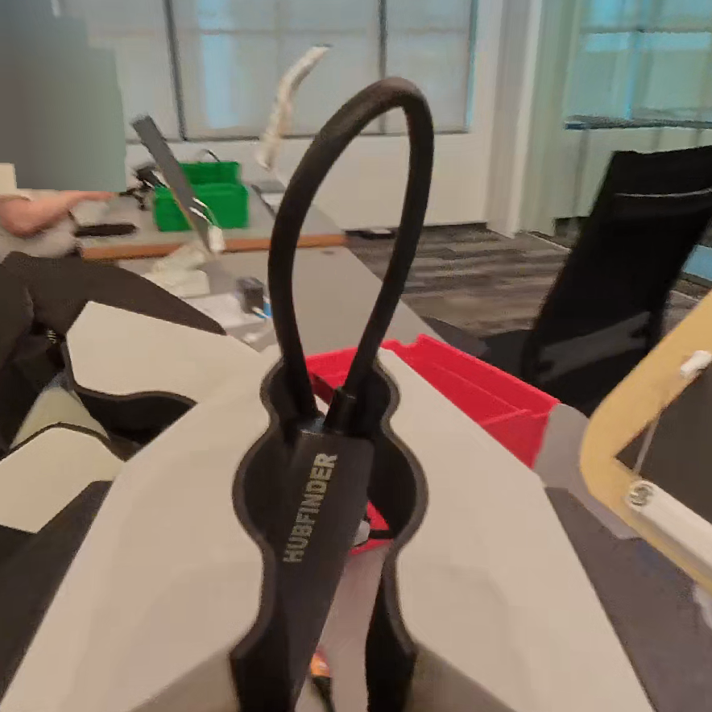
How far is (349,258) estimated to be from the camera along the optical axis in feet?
5.97

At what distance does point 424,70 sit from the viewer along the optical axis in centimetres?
523.5

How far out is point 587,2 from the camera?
5131mm

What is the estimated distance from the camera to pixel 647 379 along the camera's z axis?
36.5 centimetres

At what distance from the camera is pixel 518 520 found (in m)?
0.09

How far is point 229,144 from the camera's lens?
16.502 feet

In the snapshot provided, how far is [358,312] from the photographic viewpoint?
1.35 metres

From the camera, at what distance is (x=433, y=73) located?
525.6cm

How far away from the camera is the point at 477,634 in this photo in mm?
70
